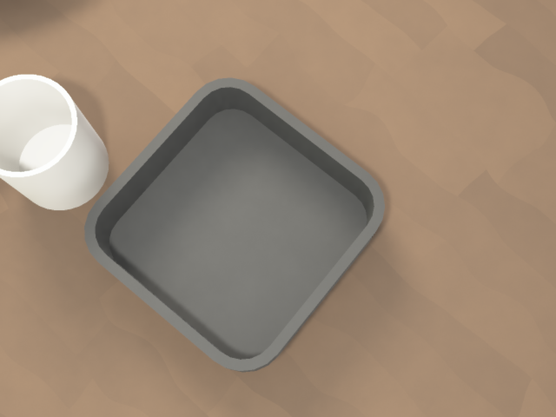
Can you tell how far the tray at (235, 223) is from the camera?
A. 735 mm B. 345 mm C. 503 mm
C.
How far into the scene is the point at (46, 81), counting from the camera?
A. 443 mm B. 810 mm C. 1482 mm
A.
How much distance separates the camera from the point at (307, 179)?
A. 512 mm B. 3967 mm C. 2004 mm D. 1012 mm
A.
